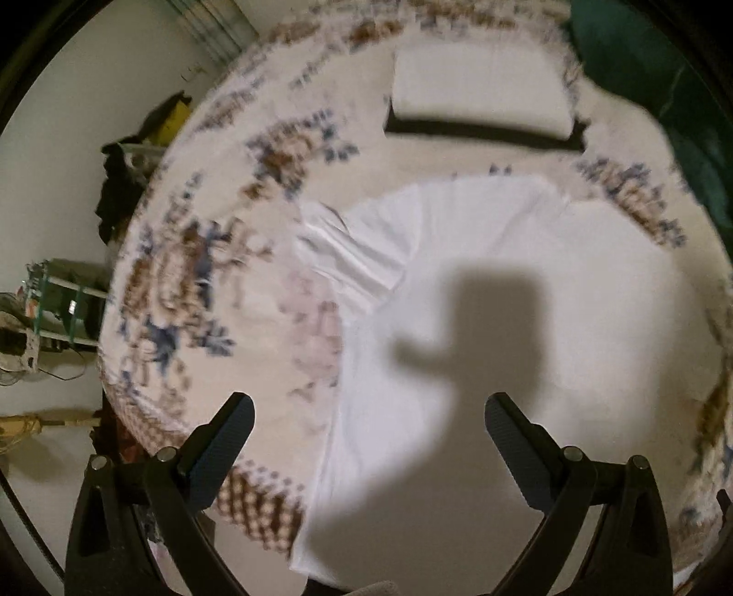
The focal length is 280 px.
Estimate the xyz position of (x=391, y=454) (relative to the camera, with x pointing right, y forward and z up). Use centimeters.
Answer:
(3.3, 33.2, -18.7)

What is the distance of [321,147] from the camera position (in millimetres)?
465

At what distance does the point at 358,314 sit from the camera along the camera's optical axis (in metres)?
0.384

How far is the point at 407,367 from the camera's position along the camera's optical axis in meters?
0.350

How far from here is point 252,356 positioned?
42.0cm

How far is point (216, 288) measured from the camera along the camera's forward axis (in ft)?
1.525

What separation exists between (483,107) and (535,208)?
6.77 inches

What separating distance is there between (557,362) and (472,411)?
0.130 m

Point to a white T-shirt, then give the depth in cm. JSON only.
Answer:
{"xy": [526, 321], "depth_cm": 32.2}

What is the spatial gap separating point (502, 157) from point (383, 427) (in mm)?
450

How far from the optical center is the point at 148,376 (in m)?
0.489

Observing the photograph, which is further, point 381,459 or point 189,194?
point 189,194

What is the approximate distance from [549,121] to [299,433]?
597mm

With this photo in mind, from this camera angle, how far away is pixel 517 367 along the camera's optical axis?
0.315 meters

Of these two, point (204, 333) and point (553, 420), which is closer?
point (553, 420)

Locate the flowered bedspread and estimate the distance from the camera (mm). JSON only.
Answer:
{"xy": [183, 284], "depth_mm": 497}

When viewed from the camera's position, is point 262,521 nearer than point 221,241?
Yes

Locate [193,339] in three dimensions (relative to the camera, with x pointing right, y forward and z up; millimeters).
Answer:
(-327, 461, -56)

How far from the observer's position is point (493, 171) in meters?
0.373
